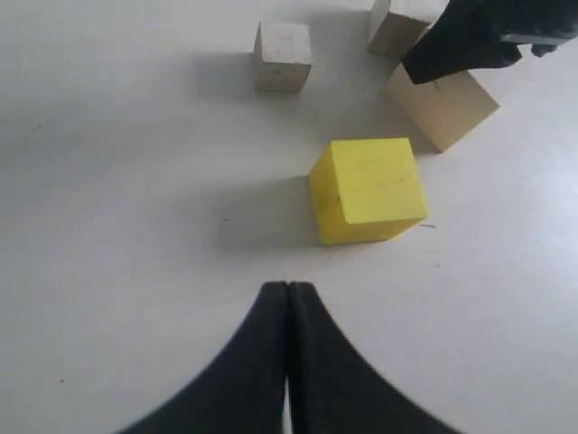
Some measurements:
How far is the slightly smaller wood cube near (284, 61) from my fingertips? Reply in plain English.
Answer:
It measures 263 mm.
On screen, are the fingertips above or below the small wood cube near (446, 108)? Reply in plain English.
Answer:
The fingertips appear below the small wood cube near (446, 108) in the picture.
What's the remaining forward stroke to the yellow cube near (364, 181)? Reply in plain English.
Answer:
Approx. 179 mm.
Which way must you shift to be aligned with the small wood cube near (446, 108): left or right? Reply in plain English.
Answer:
Should be right.
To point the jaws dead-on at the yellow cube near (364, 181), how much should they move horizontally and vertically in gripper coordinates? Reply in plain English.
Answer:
The gripper should go 49 mm right and 22 mm down.
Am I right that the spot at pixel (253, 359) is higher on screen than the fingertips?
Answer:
No.
